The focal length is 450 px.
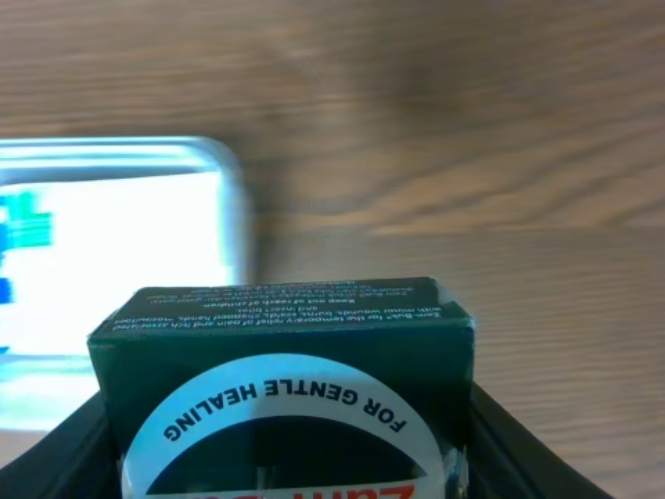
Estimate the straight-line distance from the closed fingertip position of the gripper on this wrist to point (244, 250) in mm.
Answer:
205

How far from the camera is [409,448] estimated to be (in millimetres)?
74

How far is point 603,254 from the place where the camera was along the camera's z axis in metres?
0.284

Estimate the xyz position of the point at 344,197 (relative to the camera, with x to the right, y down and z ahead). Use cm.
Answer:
(0.7, -3.3, 28.6)

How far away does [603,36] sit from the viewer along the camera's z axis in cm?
27.7

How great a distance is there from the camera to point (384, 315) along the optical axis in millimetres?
74

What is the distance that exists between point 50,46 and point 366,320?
0.324 m

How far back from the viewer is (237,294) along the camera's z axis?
8.3 centimetres

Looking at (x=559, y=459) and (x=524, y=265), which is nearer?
(x=559, y=459)

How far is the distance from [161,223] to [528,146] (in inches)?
9.31

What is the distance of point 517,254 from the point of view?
0.936ft

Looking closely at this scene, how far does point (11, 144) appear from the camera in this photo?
0.290m

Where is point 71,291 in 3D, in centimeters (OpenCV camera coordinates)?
(-17.9, 2.9, 29.5)

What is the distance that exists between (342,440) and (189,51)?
0.919 feet

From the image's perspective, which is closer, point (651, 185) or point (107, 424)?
point (107, 424)

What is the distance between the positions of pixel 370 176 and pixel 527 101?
0.104 meters

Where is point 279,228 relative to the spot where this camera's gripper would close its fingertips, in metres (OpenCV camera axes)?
(-0.027, -0.048, 0.194)

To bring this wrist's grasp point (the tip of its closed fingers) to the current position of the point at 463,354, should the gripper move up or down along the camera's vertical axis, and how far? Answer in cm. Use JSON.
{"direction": "up", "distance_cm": 1.8}

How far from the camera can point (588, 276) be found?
0.285 m

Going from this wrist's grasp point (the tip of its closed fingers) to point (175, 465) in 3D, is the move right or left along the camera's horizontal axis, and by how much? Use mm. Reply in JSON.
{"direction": "left", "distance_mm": 18}

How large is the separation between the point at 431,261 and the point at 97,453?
247 millimetres

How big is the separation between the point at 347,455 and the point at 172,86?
0.275 meters

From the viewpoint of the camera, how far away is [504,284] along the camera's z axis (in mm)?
287

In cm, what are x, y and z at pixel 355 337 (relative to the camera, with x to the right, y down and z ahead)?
(0.3, 1.3, 6.9)

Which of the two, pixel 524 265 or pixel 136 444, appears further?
pixel 524 265
